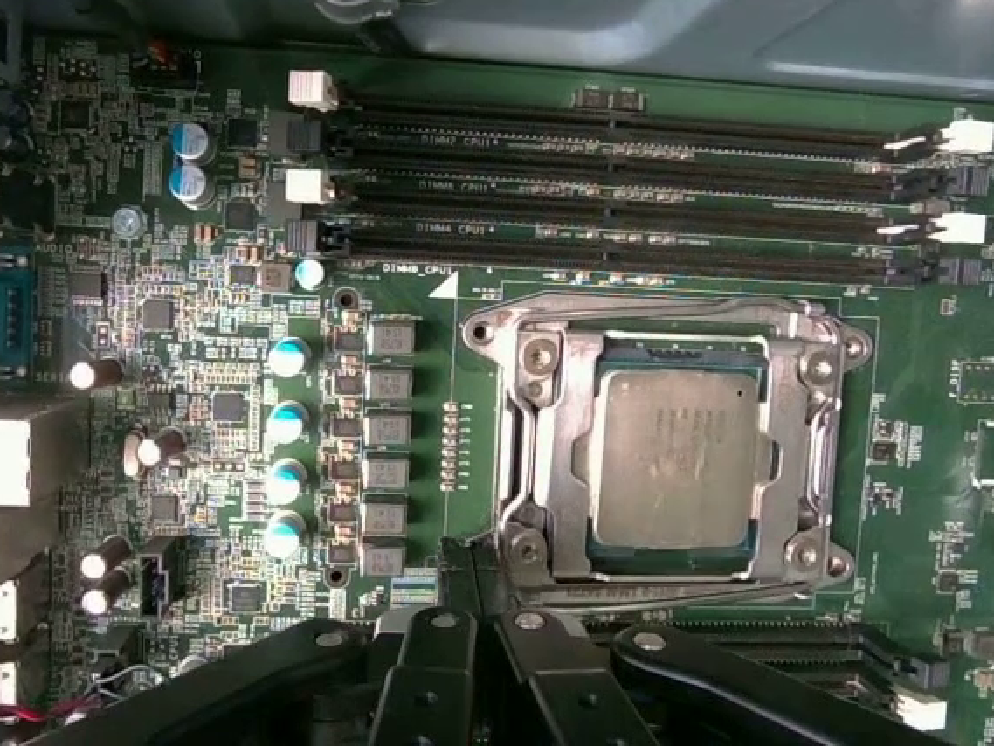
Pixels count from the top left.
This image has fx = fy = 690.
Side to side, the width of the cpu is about 4.1 cm.
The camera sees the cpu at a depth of 16.6 cm.
